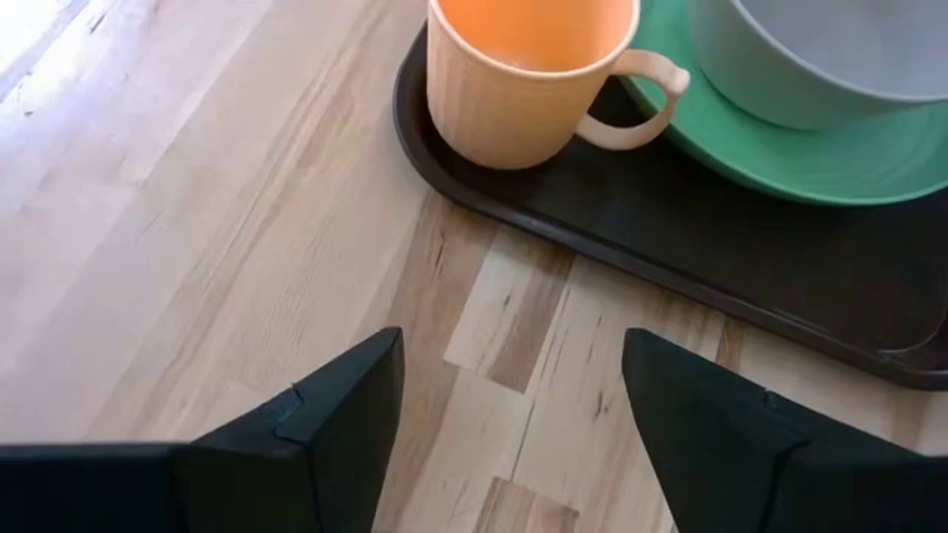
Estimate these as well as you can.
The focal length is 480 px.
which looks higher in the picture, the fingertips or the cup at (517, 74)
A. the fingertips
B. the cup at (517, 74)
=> B
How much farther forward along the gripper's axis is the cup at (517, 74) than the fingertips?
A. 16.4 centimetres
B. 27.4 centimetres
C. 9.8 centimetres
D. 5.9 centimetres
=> C
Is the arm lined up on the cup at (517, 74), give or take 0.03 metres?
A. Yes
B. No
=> B
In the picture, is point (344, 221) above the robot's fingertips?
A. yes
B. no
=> A
